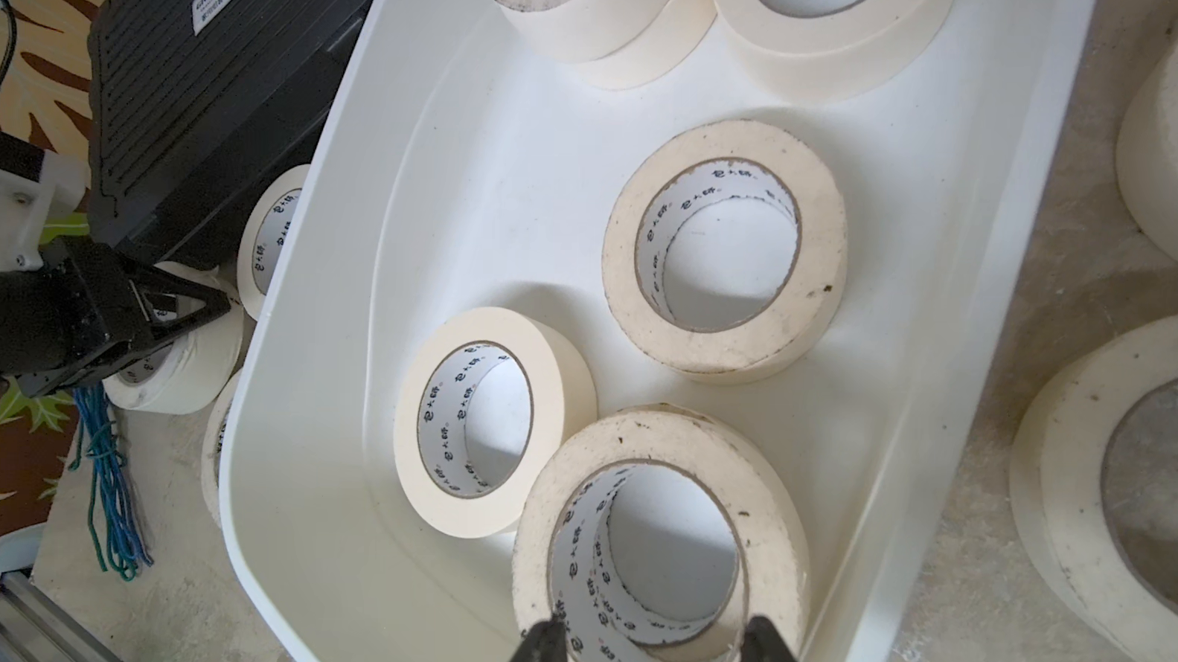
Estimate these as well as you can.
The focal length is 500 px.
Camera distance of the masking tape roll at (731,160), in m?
0.242 m

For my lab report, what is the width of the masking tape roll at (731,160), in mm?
116 mm

